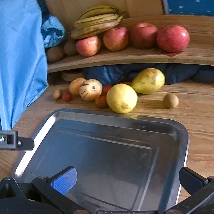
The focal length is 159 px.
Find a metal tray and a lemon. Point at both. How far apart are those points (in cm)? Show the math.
Metal tray: at (184, 136), depth ≈ 22.4 cm
Lemon: at (122, 97), depth ≈ 26.6 cm
Offset in the image plane ≈ 11.3 cm
Depth offset = 26.6 - 22.4 = 4.2 cm
Total distance = √(offset in the image plane² + depth offset²) = √(11.3² + 4.2²) = 12.1 cm
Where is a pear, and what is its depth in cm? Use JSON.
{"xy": [149, 80], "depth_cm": 28.8}
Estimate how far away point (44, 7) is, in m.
0.345
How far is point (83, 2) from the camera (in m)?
0.325
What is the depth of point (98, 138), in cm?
27.7
